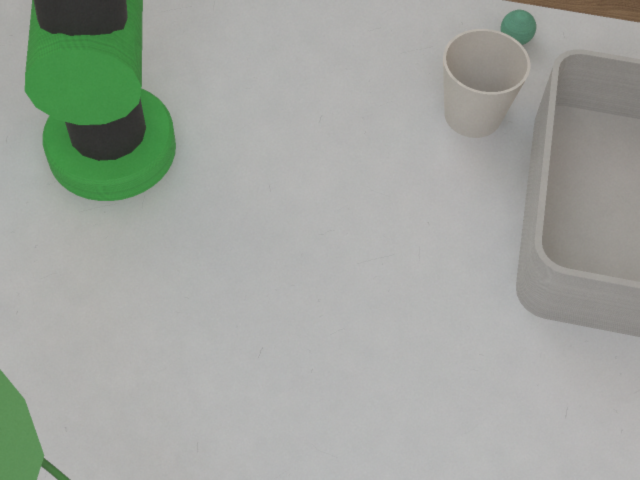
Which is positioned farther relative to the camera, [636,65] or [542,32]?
[542,32]

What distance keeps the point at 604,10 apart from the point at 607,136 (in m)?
1.20

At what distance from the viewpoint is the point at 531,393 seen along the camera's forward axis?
891mm

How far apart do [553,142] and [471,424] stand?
1.106ft

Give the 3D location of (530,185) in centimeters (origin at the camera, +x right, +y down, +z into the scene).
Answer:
(21.3, -5.5, 98.6)

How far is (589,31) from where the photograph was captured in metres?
1.13

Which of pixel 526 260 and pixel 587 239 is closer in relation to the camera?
pixel 526 260

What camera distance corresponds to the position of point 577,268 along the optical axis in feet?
3.15

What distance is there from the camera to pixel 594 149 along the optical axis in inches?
40.87

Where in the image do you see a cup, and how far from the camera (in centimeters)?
[485, 72], 104.9 centimeters

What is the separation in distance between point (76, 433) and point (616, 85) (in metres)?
0.65

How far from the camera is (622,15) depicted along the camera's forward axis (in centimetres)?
213.6

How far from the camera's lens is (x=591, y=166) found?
1026 mm

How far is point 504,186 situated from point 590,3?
1296 millimetres

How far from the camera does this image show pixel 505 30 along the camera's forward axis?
109.6 cm

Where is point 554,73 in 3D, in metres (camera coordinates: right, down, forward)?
(0.236, -0.168, 0.984)

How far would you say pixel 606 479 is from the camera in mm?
850
